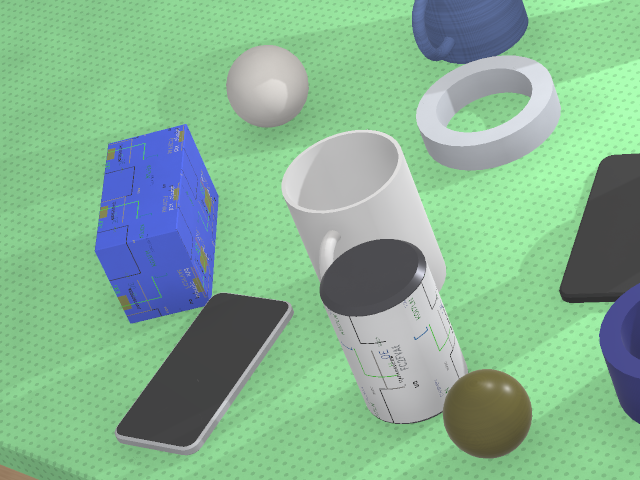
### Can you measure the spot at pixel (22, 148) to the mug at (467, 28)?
Approx. 1.3 ft.

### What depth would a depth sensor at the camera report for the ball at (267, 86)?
Approx. 6.6 ft.

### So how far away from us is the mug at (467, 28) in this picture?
Approx. 6.6 ft.

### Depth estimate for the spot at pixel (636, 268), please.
Approx. 5.8 ft.

